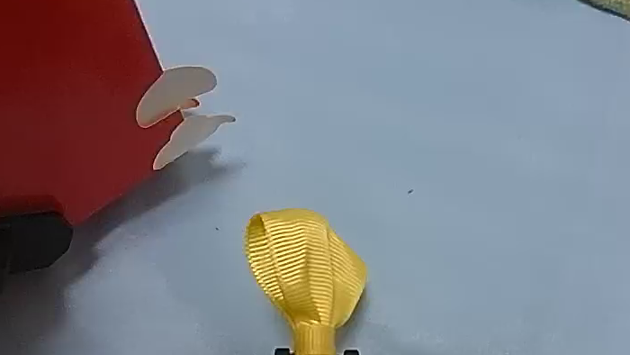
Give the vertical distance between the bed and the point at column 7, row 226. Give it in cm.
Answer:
4.0cm.
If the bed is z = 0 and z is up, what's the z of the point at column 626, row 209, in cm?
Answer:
0.0cm.
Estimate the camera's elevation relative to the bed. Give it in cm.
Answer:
13.8cm.
